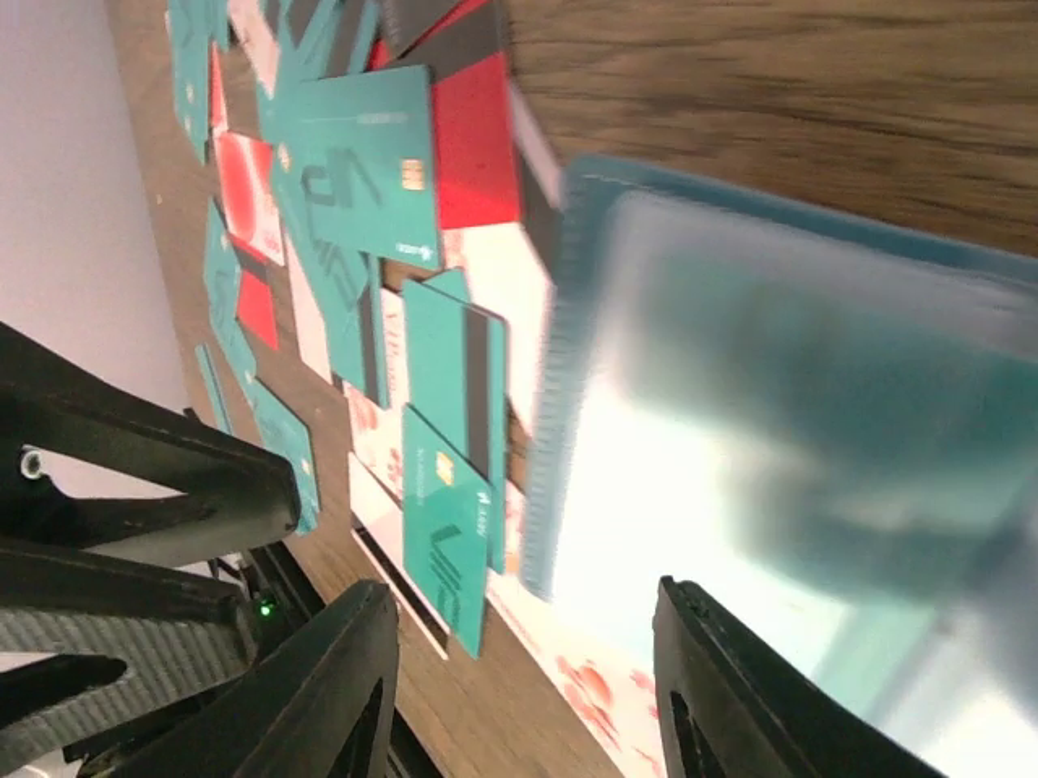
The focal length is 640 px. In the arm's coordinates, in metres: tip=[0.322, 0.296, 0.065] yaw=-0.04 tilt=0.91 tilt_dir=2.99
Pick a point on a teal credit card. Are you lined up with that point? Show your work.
Teal credit card: pixel (445, 493)
Where the gripper would land if it went straight down: (674, 539)
Error right in the picture ≈ -0.105 m
Error up in the picture ≈ -0.042 m, after correcting for the viewing angle (in raw pixels, the point is above the landing spot)
Picture right, in the arm's axes = (cos(yaw), sin(yaw)) = (cos(-0.04), sin(-0.04)) = (0.999, -0.040)
Picture up, in the arm's axes = (-sin(yaw), cos(yaw)) = (0.040, 0.999)
Move = error right × picture right + error up × picture up = -0.105 × (0.999, -0.040) + (-0.042) × (0.040, 0.999) = (-0.107, -0.038) m
Goal = tip + move = (0.322, 0.296) + (-0.107, -0.038) = (0.215, 0.258) m
Distance to move = √((-0.107)² + (-0.038)²) = 0.114 m
Lined up (within 0.02 m)? 0.114 ≥ 0.02, so no
